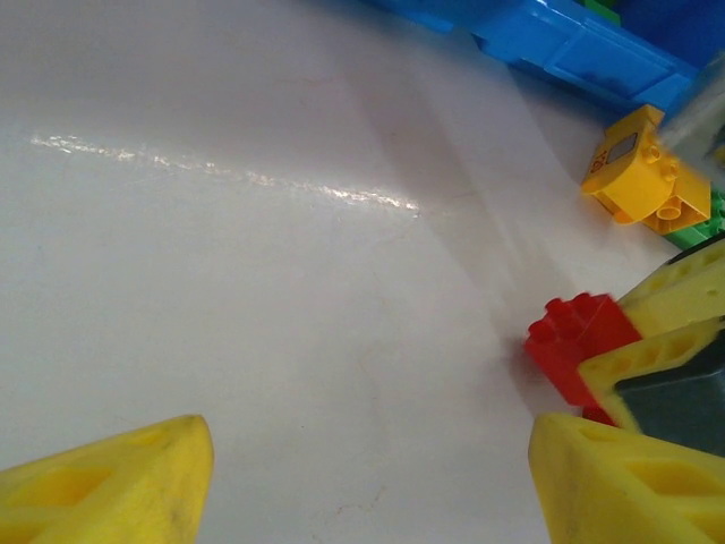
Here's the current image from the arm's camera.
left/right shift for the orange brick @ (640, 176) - 6 inches to the right
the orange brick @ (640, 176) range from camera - 10 inches
